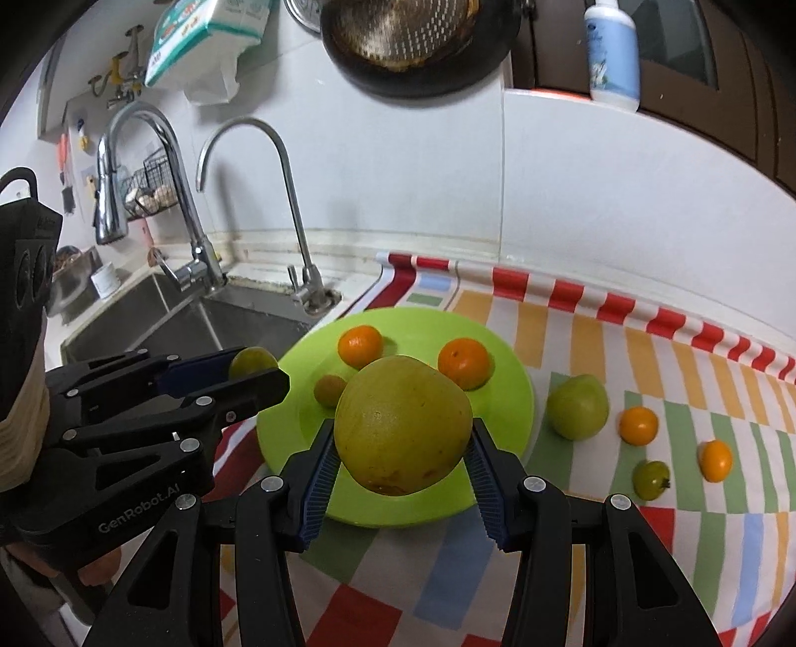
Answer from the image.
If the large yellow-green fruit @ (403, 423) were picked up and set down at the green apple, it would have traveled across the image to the right.
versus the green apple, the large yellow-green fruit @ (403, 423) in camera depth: closer
